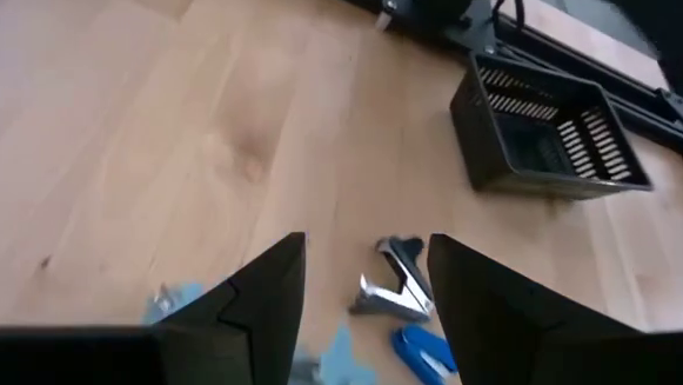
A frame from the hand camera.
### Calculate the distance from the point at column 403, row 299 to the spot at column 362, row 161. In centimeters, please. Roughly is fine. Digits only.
10

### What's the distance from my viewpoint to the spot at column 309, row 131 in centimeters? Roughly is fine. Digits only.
27

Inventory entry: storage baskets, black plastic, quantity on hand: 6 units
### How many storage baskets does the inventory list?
The inventory lists 6 units.

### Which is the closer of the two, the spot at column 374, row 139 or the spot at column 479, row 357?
spot at column 479, row 357

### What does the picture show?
A robot gripper's dark fingers hover over a wooden table with a black slotted basket, a black and silver object, and some blue items.

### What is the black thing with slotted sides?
A plastic basket

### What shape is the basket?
The basket is rectangular.

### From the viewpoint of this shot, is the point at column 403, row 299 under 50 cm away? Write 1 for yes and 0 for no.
1

